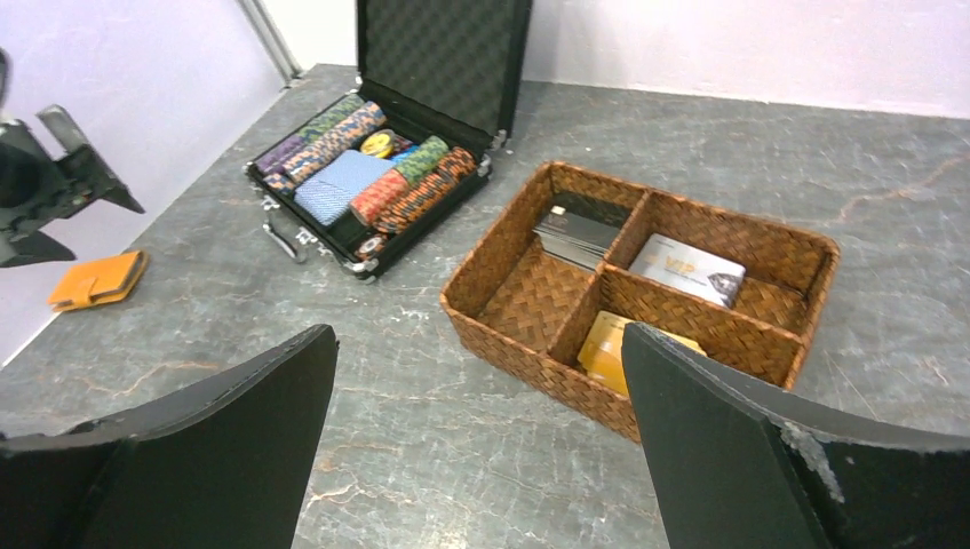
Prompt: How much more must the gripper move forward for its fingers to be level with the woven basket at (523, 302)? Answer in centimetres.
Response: approx. 20.6cm

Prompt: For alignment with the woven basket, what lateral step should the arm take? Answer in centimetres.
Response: right 4.1cm

